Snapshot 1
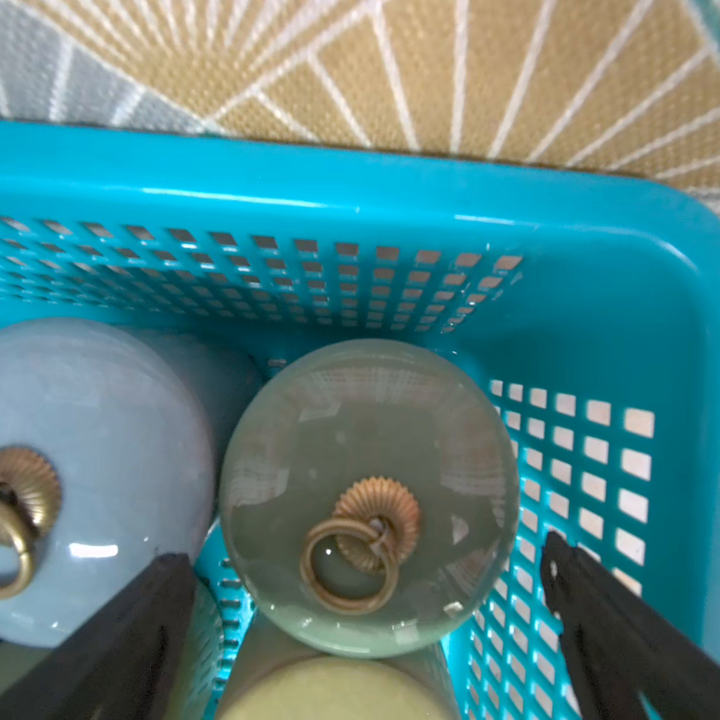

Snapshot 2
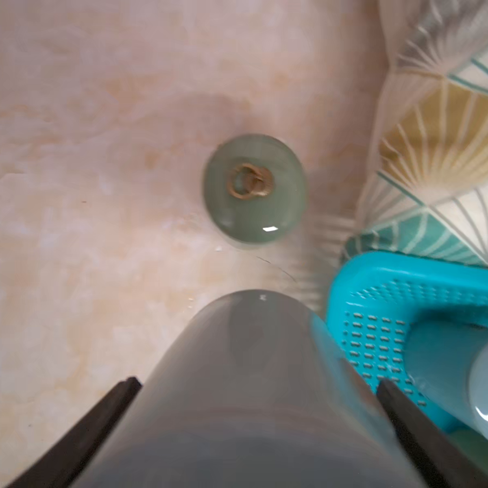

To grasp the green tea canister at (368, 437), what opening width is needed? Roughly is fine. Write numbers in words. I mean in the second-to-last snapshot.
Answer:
Three inches.
